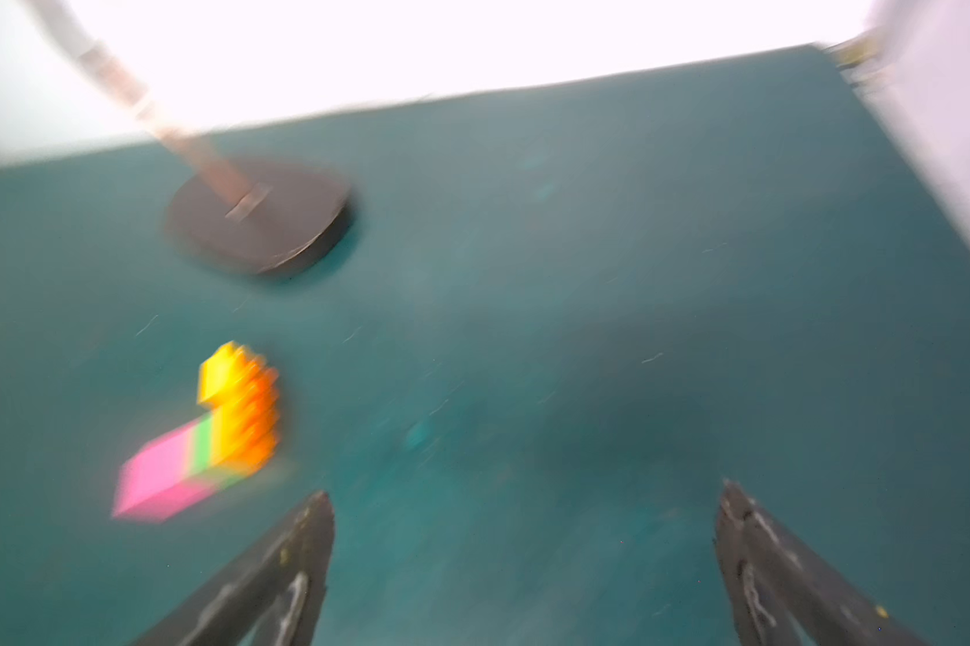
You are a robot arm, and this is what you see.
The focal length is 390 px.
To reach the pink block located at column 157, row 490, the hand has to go left.
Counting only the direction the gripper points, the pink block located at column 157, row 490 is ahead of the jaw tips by 0.115 m.
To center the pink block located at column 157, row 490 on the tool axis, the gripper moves 0.239 m to the left and 0.139 m down.
